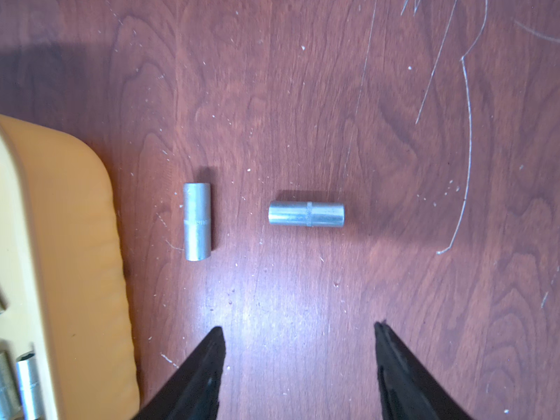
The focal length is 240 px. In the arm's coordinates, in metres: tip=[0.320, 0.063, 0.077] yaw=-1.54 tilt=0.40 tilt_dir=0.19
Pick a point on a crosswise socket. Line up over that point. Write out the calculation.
Crosswise socket: at (307, 214)
Where the gripper would land: (312, 279)
Gap right in the picture ≈ -0.003 m
Gap up in the picture ≈ 0.042 m
Picture right, in the arm's axes = (cos(yaw), sin(yaw)) = (cos(-1.54), sin(-1.54)) = (0.031, -1.000)
Picture up, in the arm's axes = (-sin(yaw), cos(yaw)) = (1.000, 0.031)
Move = gap right · picture right + gap up · picture up = -0.003 · (0.031, -1.000) + 0.042 · (1.000, 0.031) = (0.042, 0.004) m
Goal = tip + move = (0.320, 0.063) + (0.042, 0.004) = (0.362, 0.067) m
Distance to move = √(0.042² + 0.004²) = 0.042 m
Lined up to begin with (within 0.02 m)? 0.042 ≥ 0.02, so no
